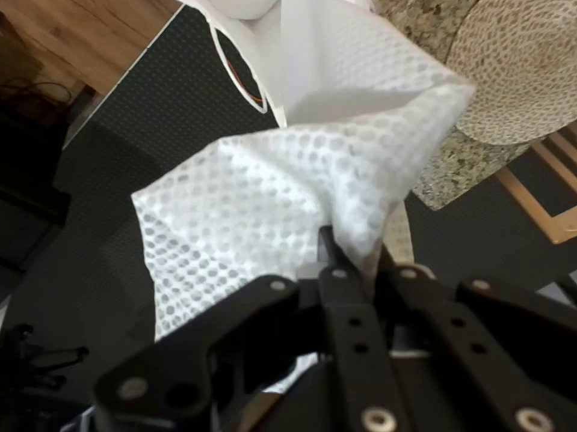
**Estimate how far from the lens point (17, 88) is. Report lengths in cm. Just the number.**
152.1

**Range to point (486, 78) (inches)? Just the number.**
30.8

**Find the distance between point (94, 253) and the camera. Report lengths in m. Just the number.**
2.082

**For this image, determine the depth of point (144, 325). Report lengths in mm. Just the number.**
2527

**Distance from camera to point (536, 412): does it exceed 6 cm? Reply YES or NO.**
YES.

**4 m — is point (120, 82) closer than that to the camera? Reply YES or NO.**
YES.

